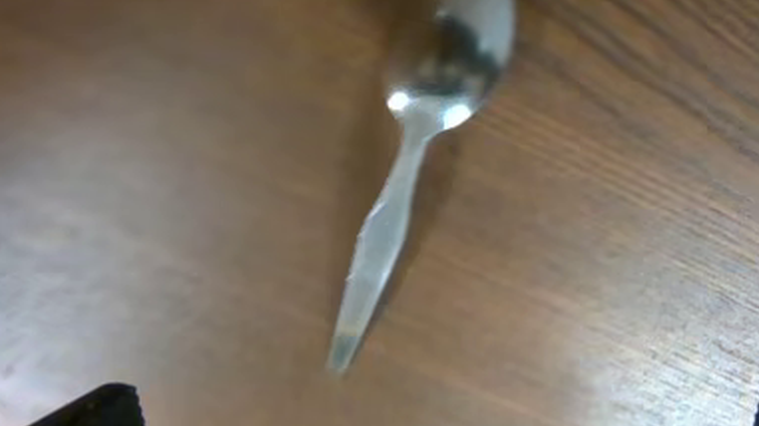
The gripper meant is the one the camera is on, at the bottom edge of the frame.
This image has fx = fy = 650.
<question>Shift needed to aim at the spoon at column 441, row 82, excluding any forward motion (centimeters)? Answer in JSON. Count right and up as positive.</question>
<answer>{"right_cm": -0.2, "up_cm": 2.8}</answer>
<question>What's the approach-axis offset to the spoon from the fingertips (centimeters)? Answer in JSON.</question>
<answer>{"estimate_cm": 7.5}</answer>
